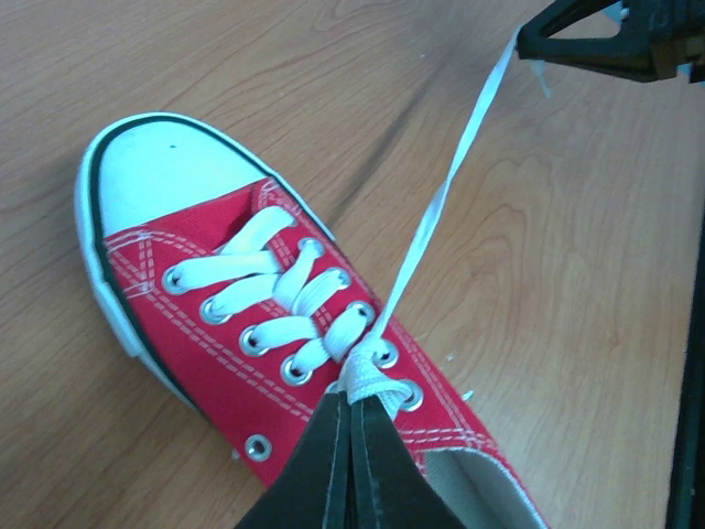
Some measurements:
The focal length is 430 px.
Quick one: point [268, 45] nearer the lens than point [433, 277]? True or false?

false

Point [188, 27] closer than 15 cm to the lens? True or false?

false

Compared with point [639, 73], is point [100, 246] closer to the camera? True or false?

true

Tell me the distance from the camera to point [19, 375]. I need it in centimetres.

15.1

distance camera point [555, 481]
I need it in centimetres.

19.9

